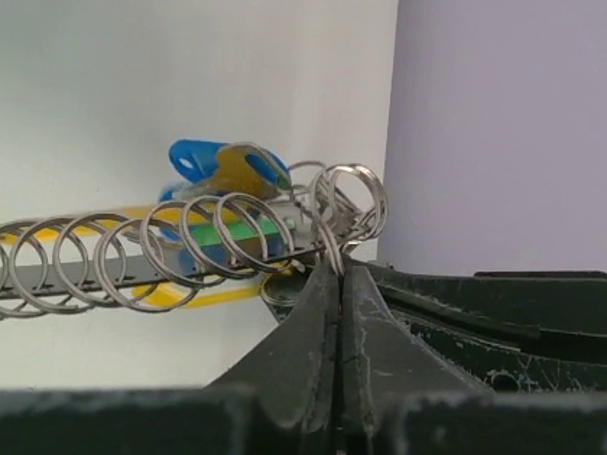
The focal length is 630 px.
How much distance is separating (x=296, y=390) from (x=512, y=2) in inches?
33.77

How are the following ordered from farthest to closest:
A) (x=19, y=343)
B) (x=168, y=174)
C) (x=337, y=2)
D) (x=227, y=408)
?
(x=337, y=2) > (x=168, y=174) > (x=19, y=343) > (x=227, y=408)

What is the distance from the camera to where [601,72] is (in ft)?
2.482

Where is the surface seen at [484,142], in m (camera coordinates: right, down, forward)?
(0.243, -0.114, 0.815)

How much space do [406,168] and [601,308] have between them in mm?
669

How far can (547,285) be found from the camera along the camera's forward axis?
20.1cm

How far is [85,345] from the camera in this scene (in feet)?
1.226

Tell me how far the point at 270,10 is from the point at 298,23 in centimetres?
5.1

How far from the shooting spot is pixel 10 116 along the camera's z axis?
0.319 m

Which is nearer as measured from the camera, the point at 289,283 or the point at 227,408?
the point at 227,408

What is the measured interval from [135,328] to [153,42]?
18.5cm

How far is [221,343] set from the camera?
501mm

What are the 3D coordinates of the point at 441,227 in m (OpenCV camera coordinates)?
(0.187, 0.000, 0.829)

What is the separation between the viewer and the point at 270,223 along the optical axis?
15.8 centimetres

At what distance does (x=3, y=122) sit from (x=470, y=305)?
24.6 cm

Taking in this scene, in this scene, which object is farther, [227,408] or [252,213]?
[252,213]

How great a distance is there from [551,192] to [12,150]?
0.643m

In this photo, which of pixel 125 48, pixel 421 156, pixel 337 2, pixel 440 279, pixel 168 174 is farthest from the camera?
pixel 421 156

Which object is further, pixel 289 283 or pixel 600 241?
pixel 600 241

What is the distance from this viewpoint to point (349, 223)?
16.8cm

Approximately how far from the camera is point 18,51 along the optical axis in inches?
12.60

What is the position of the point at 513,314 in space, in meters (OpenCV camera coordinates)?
(0.067, 0.028, 0.194)

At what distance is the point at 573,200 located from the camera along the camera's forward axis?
0.758 meters
